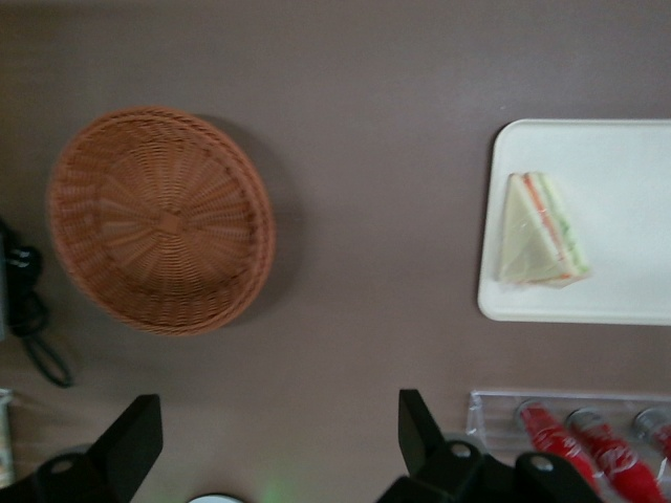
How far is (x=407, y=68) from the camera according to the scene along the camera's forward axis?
19.38 inches

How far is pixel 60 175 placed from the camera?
1.645 feet

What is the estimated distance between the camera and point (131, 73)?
0.513m

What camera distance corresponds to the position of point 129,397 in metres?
0.649

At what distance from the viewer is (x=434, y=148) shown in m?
0.516

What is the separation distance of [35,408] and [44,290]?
215 mm

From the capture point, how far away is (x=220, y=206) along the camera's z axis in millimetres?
538

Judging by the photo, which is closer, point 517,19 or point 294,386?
point 517,19

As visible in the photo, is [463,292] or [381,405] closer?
[463,292]

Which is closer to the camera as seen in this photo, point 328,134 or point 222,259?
point 328,134

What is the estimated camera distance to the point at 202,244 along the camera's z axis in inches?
21.84

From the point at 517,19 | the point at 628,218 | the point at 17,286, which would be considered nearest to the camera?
the point at 517,19

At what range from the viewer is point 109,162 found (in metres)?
0.530

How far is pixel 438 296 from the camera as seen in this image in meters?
0.570

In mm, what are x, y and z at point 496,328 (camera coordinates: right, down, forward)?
(225, 102, 578)

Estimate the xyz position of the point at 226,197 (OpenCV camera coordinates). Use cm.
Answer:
(-14.7, -7.8, 53.5)

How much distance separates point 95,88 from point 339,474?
670 millimetres

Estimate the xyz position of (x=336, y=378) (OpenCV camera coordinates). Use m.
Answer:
(-0.004, 0.185, 0.616)

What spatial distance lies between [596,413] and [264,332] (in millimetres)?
506

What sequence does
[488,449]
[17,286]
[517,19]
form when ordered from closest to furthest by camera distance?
[517,19], [17,286], [488,449]

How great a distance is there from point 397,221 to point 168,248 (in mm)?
317

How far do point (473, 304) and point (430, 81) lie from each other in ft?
0.989

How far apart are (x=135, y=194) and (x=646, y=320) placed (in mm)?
718
